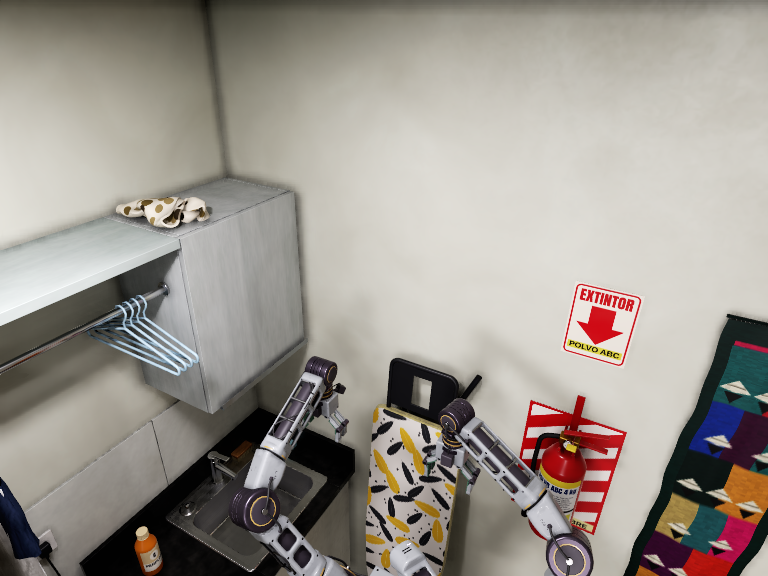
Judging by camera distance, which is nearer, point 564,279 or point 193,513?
point 564,279

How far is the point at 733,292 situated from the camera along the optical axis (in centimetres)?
126.3

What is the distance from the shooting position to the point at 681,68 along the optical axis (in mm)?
1131

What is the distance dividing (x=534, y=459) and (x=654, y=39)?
4.038 ft

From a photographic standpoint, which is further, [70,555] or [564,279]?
[70,555]

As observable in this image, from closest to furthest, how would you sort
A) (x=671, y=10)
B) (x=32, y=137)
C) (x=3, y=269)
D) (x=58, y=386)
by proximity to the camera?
(x=671, y=10) → (x=3, y=269) → (x=32, y=137) → (x=58, y=386)

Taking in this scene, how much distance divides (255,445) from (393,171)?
4.928 ft

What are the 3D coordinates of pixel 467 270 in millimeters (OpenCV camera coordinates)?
(262, -55, 1604)

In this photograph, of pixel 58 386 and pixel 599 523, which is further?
pixel 599 523

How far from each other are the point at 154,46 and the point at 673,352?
1.755 metres

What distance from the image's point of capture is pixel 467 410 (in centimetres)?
131.4

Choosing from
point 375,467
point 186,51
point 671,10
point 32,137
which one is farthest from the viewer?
point 375,467

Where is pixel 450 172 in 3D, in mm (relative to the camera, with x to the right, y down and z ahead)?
(195, -339, 1498)

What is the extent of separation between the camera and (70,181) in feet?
4.701

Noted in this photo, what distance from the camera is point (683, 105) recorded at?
1.157 metres

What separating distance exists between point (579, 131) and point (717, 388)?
775 millimetres

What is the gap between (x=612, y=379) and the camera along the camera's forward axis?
1515 millimetres

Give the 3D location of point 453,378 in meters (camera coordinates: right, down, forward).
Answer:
(0.236, 0.307, 1.732)

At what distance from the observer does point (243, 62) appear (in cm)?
169.8

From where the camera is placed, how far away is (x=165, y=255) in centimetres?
146.6

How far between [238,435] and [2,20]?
1.761 metres

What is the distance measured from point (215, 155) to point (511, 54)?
1.110 m

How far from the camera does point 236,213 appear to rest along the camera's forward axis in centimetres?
159.2
